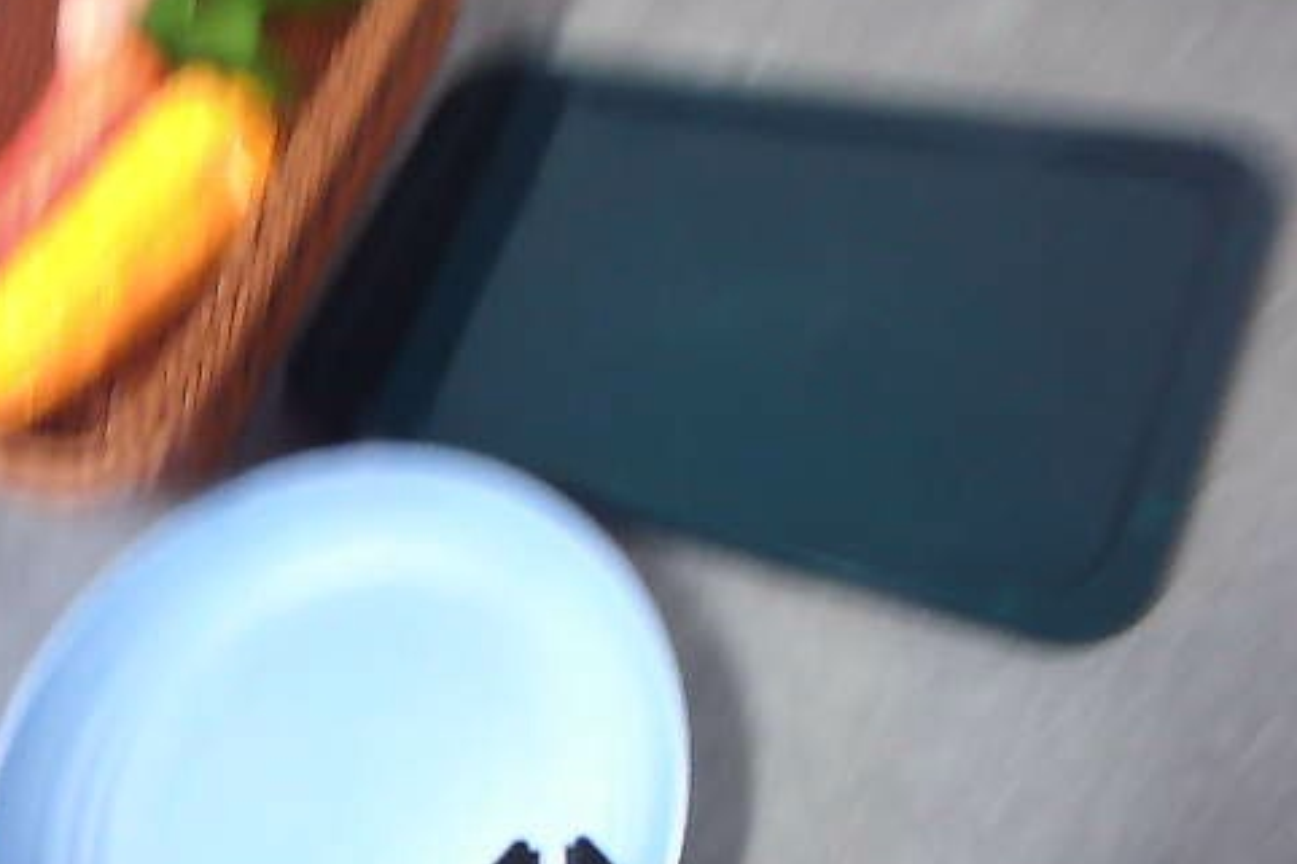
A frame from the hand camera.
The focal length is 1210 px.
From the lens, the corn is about 38 cm away.
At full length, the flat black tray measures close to 26 cm.
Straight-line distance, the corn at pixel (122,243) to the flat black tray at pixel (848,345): 22 cm.
